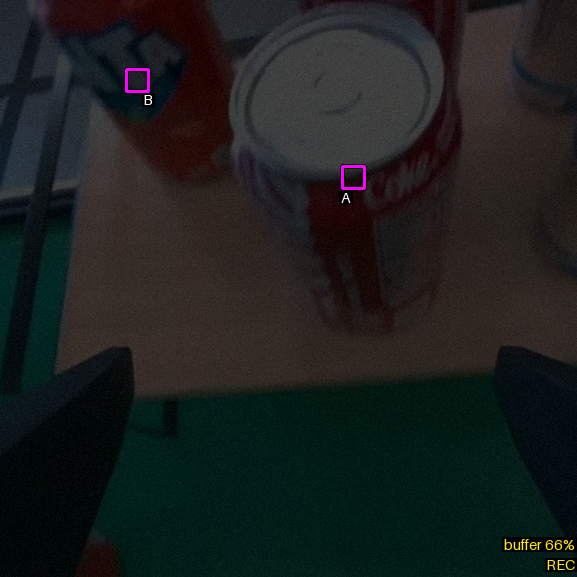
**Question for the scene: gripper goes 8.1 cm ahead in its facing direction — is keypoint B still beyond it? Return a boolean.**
true

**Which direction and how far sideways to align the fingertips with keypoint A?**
0.8 cm to the right

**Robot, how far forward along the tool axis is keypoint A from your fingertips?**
3.9 cm

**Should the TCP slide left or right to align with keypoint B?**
left

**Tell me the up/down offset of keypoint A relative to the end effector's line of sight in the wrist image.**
3.6 cm up

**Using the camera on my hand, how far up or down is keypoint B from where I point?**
6.2 cm up

